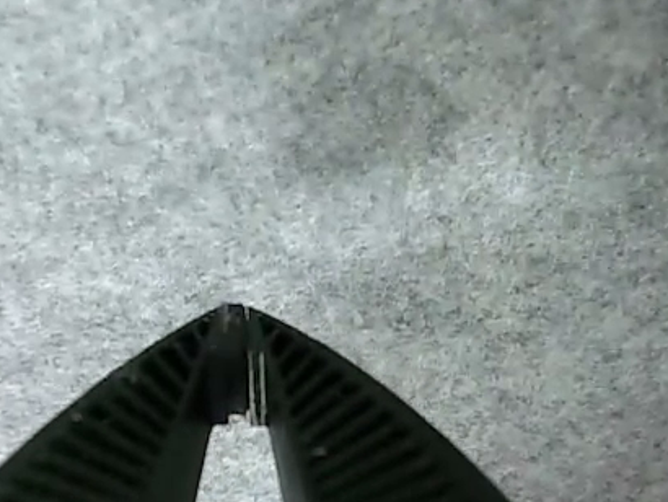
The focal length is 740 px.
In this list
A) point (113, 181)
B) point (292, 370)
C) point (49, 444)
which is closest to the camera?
point (49, 444)

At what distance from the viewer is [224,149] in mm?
136

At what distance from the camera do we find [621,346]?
0.563 feet

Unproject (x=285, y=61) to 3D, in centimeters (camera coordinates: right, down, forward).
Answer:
(-0.8, -3.3, 12.7)

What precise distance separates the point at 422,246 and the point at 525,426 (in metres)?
0.06

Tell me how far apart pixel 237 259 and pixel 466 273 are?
0.156ft

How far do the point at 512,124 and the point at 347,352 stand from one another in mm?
62

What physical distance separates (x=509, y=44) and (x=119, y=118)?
7.0 cm

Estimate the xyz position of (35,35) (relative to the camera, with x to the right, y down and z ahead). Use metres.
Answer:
(-0.050, -0.036, 0.120)

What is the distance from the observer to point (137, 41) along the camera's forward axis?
0.402 feet

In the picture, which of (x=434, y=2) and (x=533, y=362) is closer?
(x=434, y=2)

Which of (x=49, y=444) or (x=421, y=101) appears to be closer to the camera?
(x=49, y=444)

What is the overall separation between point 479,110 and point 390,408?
2.37 inches

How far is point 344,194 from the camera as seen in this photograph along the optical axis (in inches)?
5.65

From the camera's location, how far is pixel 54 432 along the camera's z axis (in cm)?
9.5

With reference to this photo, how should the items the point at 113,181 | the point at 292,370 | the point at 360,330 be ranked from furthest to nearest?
the point at 360,330 → the point at 113,181 → the point at 292,370

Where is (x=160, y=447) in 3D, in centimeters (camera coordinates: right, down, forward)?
(-2.2, 2.5, 9.5)

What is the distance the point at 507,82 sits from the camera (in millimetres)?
133

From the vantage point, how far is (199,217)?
0.14 meters

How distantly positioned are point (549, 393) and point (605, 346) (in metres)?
0.02

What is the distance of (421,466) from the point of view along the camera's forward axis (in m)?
0.09

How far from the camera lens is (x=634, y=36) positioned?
5.14 inches
